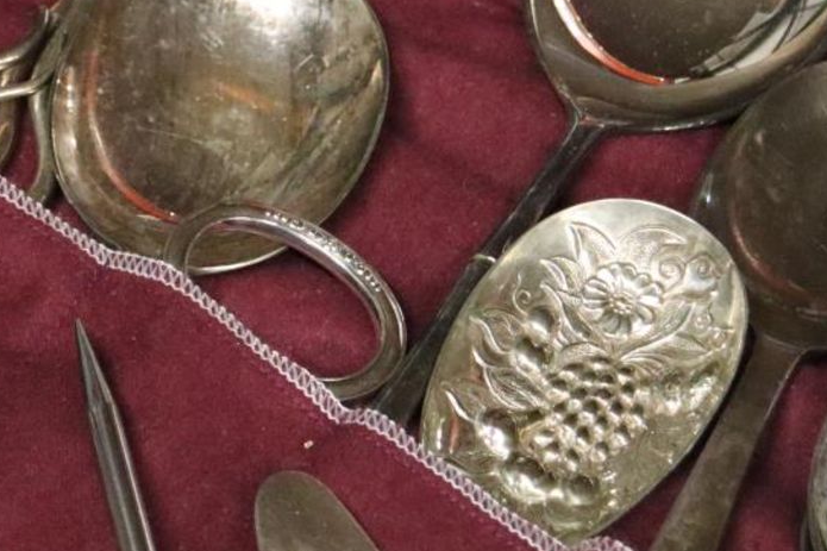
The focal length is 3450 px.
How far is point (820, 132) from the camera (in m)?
0.701
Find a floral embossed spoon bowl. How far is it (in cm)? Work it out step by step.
Pixel: (590, 363)
Edges: (489, 487), (695, 221)
Size in pixels = sqrt((695 - 489)**2 + (487 - 221)**2) = 336 px
Actual size ~ 6.5 cm
Distance from the camera = focal length * actual size / size in pixels = 3450 * 6.5 / 336 = 66.7 cm
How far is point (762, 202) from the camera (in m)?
0.696
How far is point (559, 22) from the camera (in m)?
0.733
